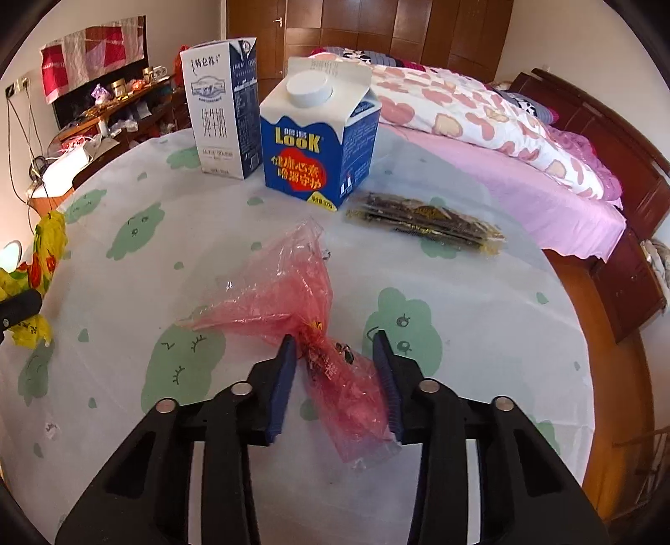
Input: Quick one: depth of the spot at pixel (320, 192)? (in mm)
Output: 193 mm.
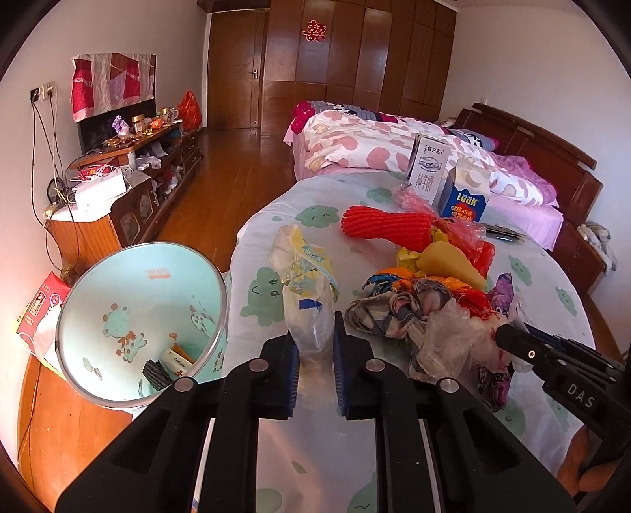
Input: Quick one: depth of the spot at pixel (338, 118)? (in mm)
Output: 1197 mm.
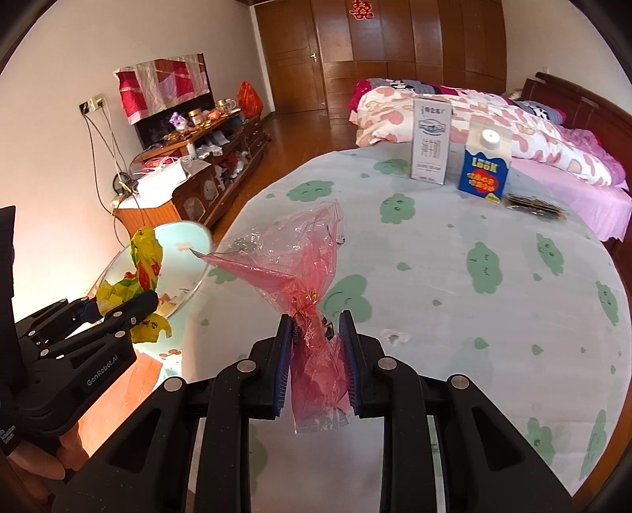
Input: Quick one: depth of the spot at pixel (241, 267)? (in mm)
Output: 132 mm.
